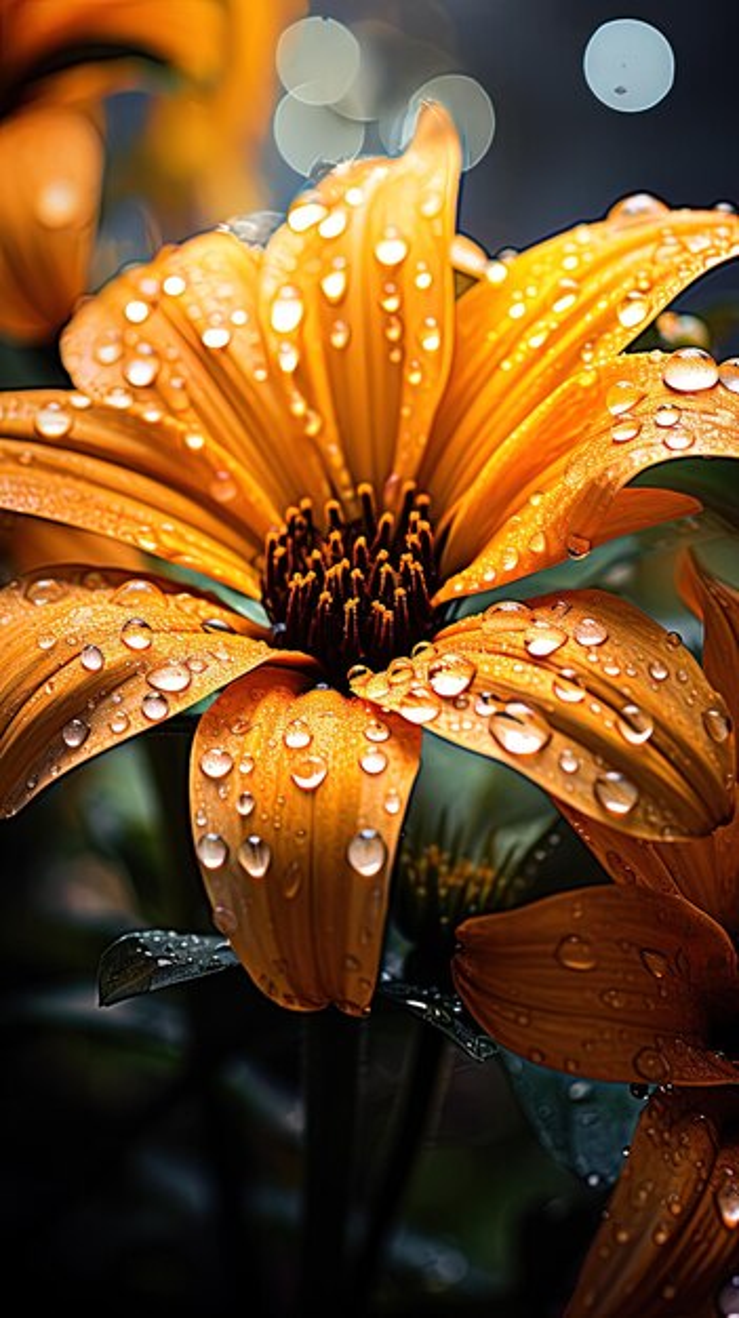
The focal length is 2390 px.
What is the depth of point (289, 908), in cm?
16.9
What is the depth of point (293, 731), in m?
0.18
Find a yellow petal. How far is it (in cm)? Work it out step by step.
Pixel: (371, 304)
Edge pixels: (346, 493), (422, 110)
Size in the image = sqrt((422 - 346)^2 + (493 - 110)^2) = 390 px
Physical size: about 3.5 cm
Distance from the camera = focal length * physical size / size in the image = 2390 * 3.5 / 390 = 21.4 cm
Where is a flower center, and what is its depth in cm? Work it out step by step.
Pixel: (352, 582)
Edge pixels: (274, 641), (430, 523)
Size in the image = sqrt((430 - 274)^2 + (641 - 523)^2) = 196 px
Physical size: about 1.7 cm
Distance from the camera = focal length * physical size / size in the image = 2390 * 1.7 / 196 = 20.7 cm
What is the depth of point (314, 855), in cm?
17.0
